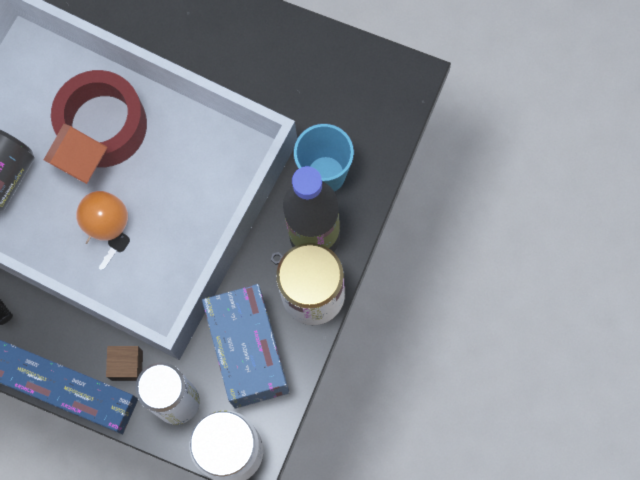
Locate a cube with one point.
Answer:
(75,153)

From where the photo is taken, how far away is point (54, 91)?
5.246 feet

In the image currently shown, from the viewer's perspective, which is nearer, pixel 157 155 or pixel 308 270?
pixel 308 270

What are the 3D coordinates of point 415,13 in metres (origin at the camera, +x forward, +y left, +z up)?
(2.281, -0.168, 0.398)

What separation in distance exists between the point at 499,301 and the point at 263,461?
0.774m

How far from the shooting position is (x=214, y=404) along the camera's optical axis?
150.2 cm

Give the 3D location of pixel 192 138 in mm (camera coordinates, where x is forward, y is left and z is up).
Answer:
(1579, 155, 123)

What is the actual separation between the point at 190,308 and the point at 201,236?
12.4 centimetres

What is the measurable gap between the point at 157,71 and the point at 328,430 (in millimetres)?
784

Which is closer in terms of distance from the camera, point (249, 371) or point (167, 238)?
point (249, 371)

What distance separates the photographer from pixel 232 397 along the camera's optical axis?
142.9 centimetres

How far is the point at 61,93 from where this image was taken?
1547 mm

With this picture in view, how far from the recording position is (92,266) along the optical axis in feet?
5.064

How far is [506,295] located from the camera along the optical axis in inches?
84.77

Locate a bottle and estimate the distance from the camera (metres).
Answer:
[311,210], 1.373 metres

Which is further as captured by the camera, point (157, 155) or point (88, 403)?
point (157, 155)

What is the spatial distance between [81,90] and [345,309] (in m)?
0.411

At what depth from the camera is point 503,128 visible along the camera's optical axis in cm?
222.4

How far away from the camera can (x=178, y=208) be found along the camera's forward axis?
155.8cm
